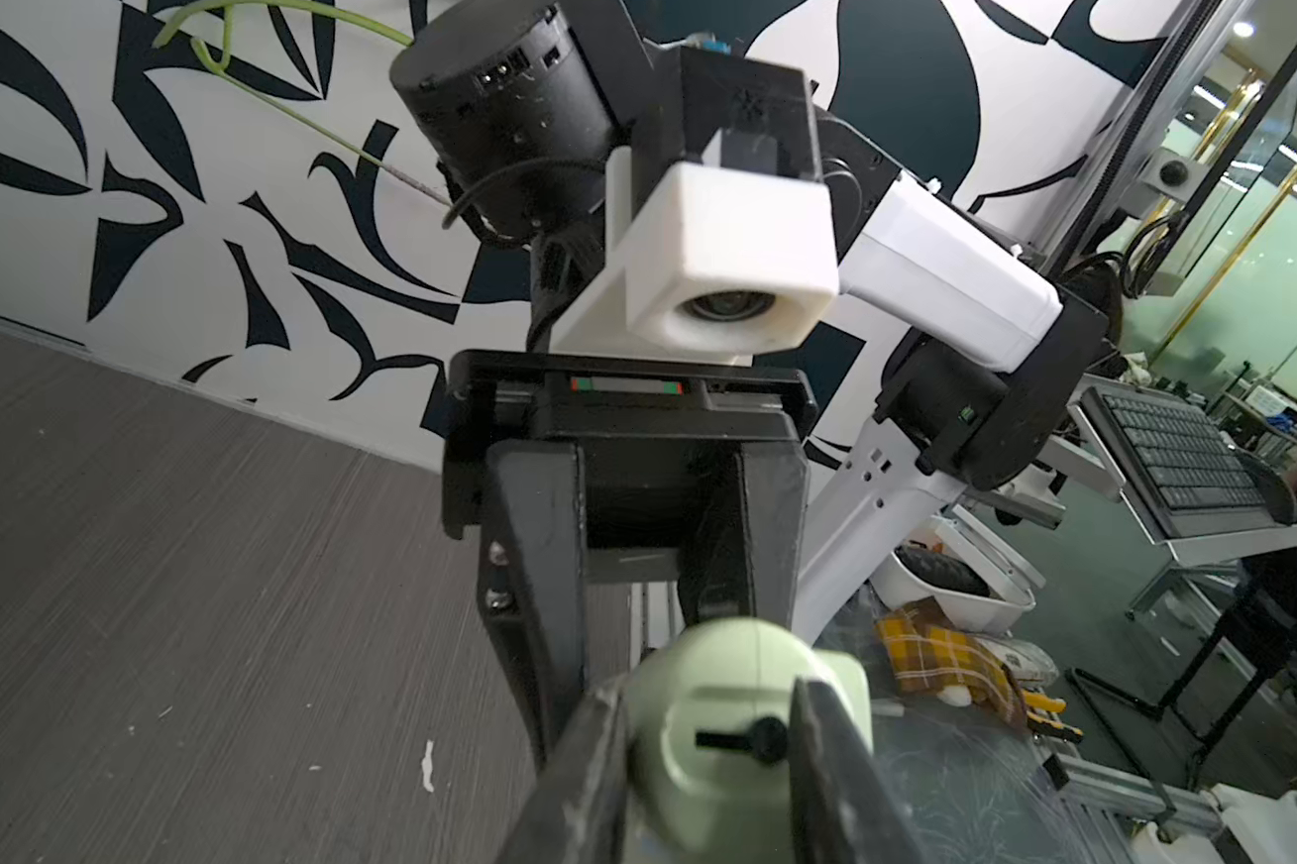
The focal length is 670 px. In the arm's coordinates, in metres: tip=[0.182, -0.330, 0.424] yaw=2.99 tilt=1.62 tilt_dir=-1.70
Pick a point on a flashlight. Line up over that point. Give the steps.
Flashlight: pixel (716, 813)
Going straight down, the gripper lands at: (692, 733)
Error right in the picture ≈ 0.005 m
Error up in the picture ≈ -0.006 m
Picture right, in the arm's axes = (cos(yaw), sin(yaw)) = (cos(2.99), sin(2.99)) = (-0.989, 0.151)
Picture up, in the arm's axes = (-sin(yaw), cos(yaw)) = (-0.151, -0.989)
Move = error right × picture right + error up × picture up = 0.005 × (-0.989, 0.151) + (-0.006) × (-0.151, -0.989) = (-0.004, 0.007) m
New position = tip + move = (0.182, -0.330) + (-0.004, 0.007) = (0.178, -0.323) m
Distance to move = √((-0.004)² + 0.007²) = 0.008 m
Lined up before the move (within 0.02 m)? 0.008 < 0.02, so yes
